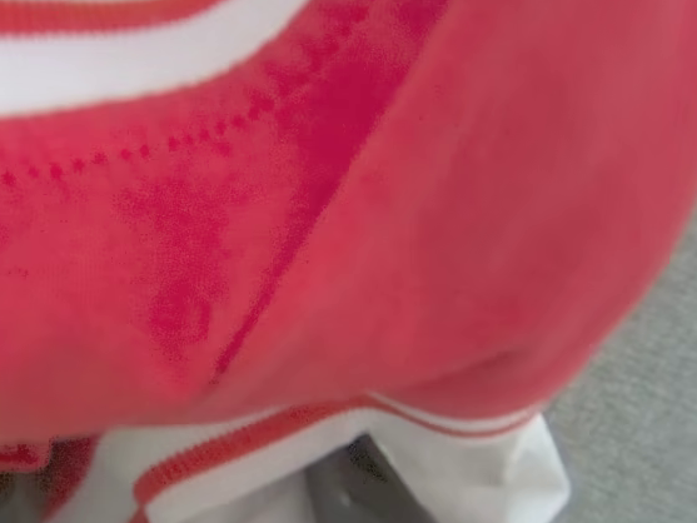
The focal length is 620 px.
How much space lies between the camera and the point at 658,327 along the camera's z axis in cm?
8.8

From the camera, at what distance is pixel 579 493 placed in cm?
8.7

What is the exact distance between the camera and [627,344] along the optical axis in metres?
0.087

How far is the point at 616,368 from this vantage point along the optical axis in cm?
8.7

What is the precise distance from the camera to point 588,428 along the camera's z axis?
0.283 feet

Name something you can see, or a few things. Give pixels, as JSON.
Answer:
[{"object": "garment", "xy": [14, 275]}]
